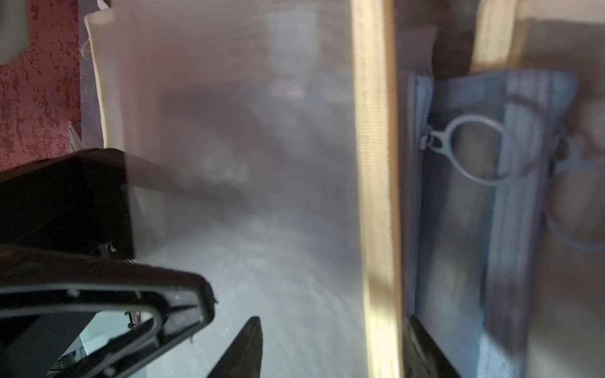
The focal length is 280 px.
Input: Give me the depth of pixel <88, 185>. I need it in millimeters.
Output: approx. 151 mm
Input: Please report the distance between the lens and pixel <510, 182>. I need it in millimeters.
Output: approx. 83 mm
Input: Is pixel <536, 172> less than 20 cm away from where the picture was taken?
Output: yes
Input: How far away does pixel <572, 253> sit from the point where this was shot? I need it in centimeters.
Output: approx. 9.0 cm
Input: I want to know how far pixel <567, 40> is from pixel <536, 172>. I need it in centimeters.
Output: approx. 4.1 cm
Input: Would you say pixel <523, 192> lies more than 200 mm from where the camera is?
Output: no
